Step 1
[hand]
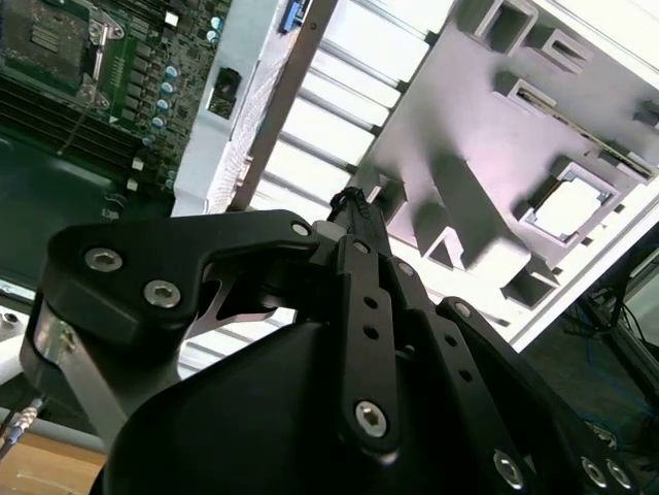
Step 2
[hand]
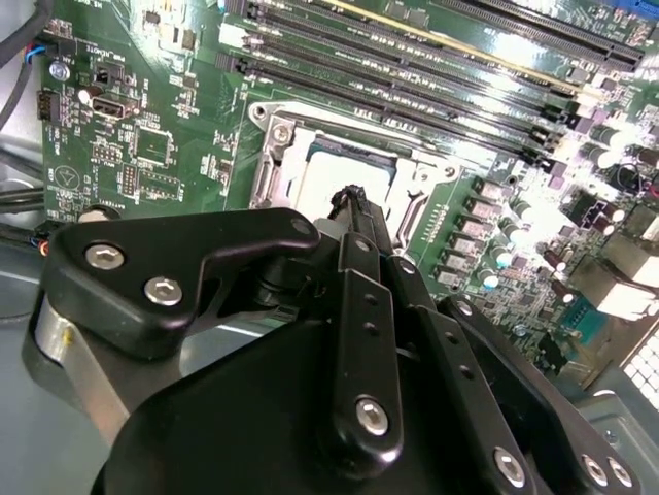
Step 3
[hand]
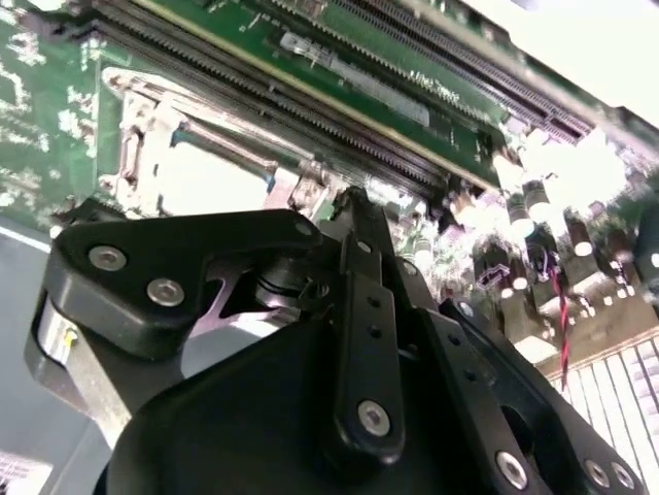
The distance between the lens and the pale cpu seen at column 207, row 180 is 168 mm.
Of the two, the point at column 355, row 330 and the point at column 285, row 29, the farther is the point at column 285, row 29.
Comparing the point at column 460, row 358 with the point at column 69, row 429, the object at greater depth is the point at column 69, row 429.
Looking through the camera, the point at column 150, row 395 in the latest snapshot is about 66 mm away.
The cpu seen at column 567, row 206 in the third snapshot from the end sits 346 mm from the camera.
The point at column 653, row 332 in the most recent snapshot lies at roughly 145 mm from the camera.
